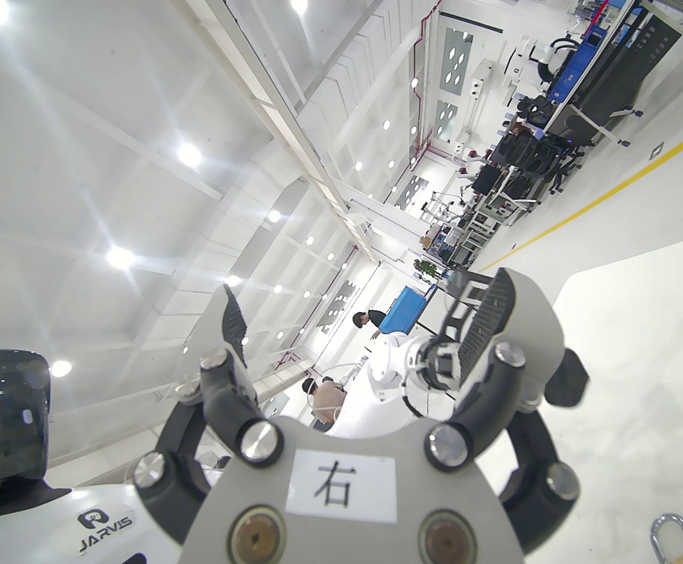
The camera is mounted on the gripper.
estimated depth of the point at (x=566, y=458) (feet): 1.1
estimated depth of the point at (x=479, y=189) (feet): 15.2
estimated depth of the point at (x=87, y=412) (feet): 9.5
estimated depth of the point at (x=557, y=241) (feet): 8.9
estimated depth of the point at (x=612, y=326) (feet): 1.3
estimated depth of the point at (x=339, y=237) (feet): 20.4
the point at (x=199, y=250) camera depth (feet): 10.3
